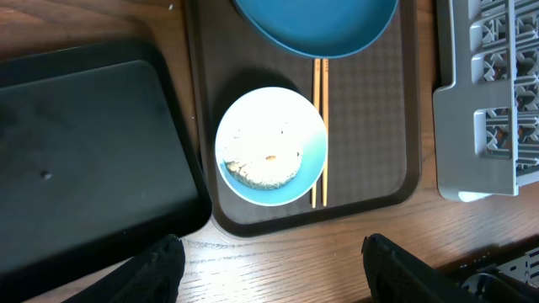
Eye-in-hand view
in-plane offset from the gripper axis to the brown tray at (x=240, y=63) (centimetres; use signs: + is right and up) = [-3.5, 2.6]
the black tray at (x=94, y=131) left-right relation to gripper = left
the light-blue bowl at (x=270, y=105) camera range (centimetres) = 29.3
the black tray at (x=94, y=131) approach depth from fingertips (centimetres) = 17.7
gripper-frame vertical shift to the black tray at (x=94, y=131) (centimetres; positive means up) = -2.7
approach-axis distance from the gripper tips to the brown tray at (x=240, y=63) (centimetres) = 25.1
